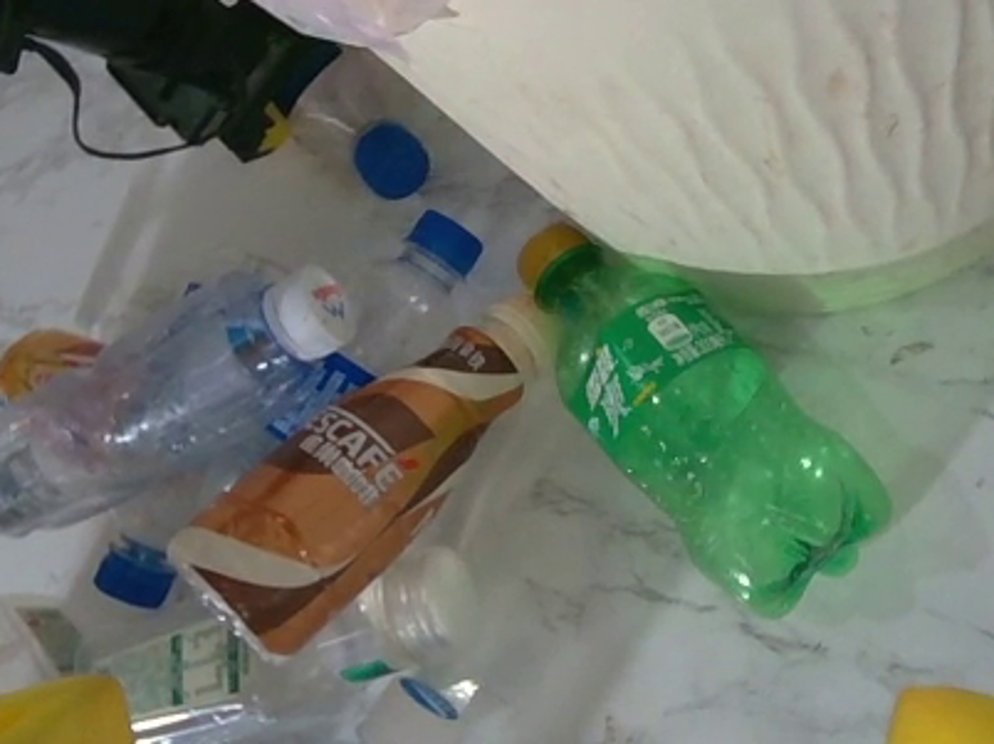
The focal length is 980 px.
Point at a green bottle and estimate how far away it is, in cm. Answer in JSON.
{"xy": [715, 441], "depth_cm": 30.2}
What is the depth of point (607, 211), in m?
0.296
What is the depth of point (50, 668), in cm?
41.3
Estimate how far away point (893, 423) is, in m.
0.331
